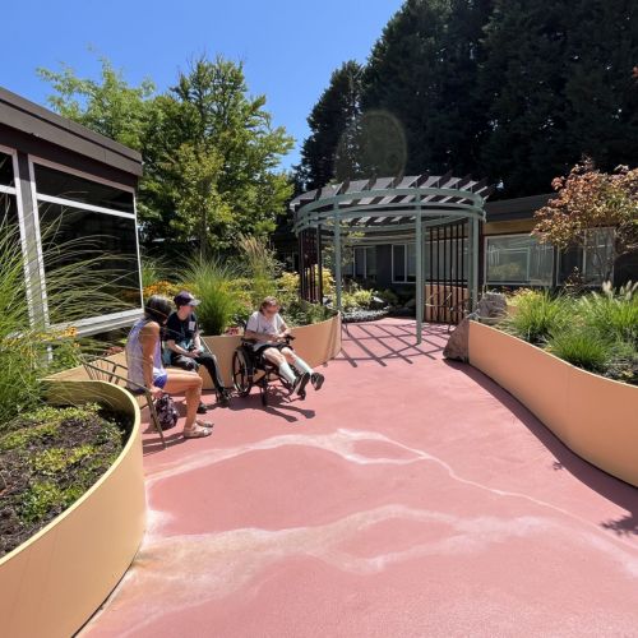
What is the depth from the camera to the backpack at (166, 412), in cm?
413.3
